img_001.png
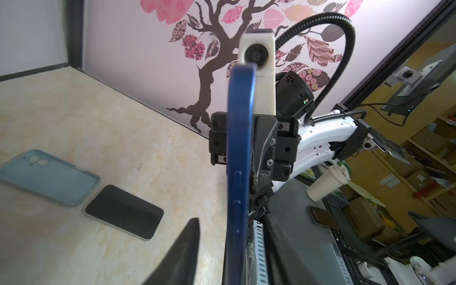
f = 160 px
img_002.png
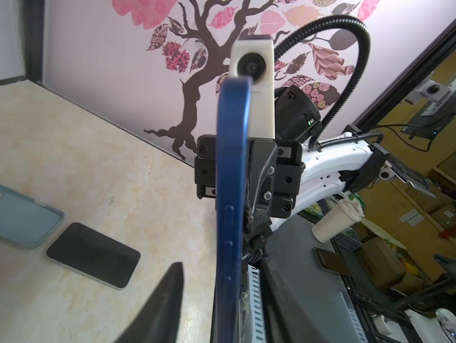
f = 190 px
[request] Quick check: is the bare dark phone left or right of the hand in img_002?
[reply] left
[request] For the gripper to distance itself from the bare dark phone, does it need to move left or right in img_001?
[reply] right
